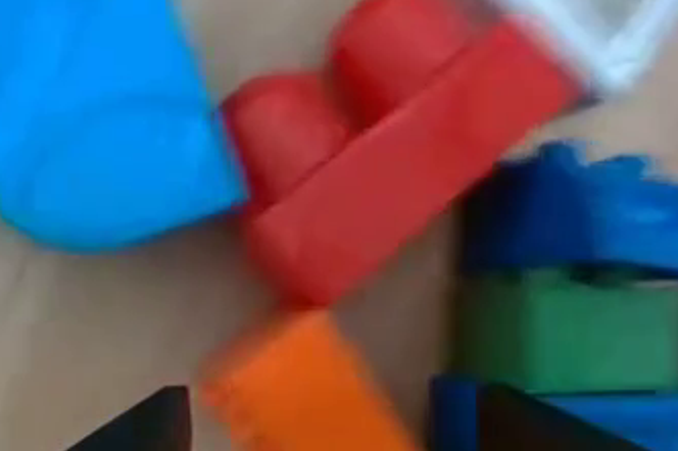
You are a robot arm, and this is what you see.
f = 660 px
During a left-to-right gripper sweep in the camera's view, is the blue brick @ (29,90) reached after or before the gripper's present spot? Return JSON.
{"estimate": "before"}
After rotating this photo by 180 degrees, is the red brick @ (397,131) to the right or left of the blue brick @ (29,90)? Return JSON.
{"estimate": "left"}
